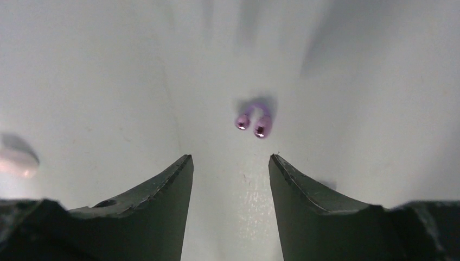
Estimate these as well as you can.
Question: From fingertips to the purple earbud, what's the distance in cm? Leave out the unit.
Answer: 5.9

